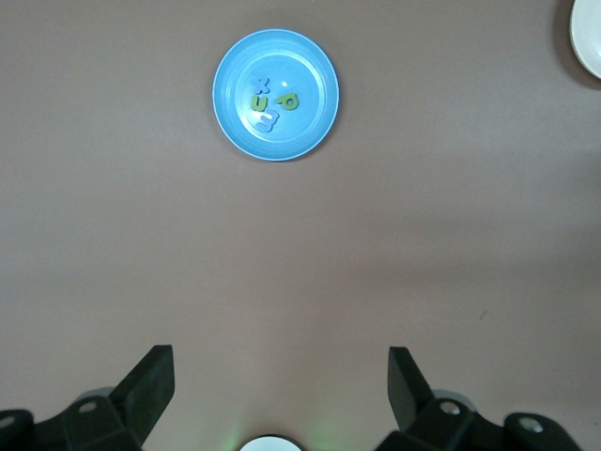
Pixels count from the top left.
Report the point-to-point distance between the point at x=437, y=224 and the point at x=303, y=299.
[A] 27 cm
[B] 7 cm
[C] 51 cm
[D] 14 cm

[A] 27 cm

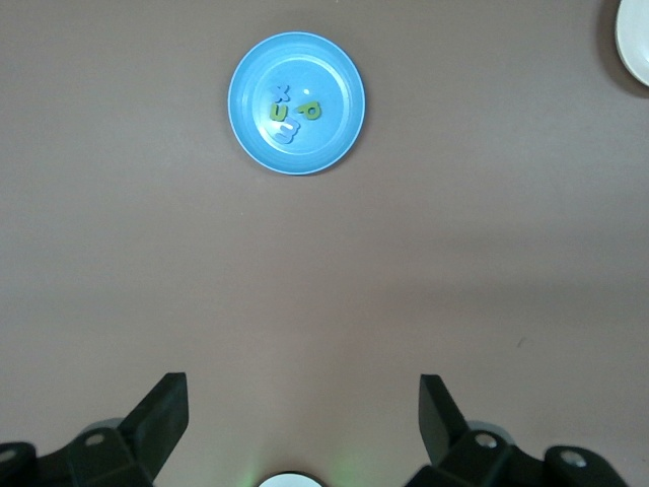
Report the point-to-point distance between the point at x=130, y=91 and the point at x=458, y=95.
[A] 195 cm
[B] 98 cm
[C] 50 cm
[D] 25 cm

[C] 50 cm

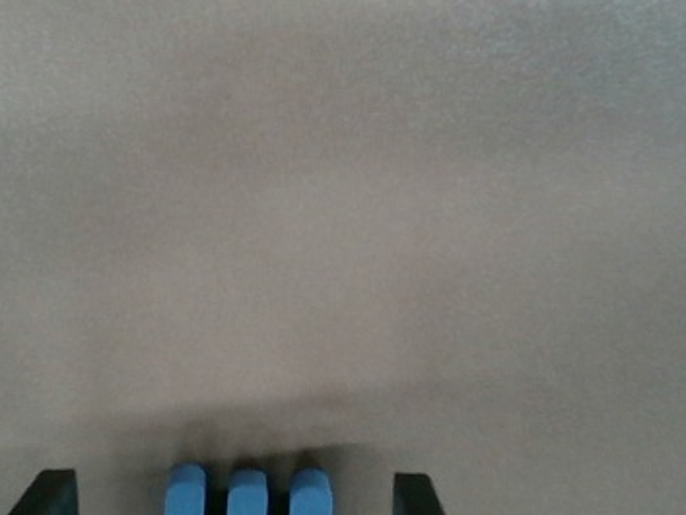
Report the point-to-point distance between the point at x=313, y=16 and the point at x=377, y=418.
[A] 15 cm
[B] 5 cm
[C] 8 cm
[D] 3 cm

[C] 8 cm

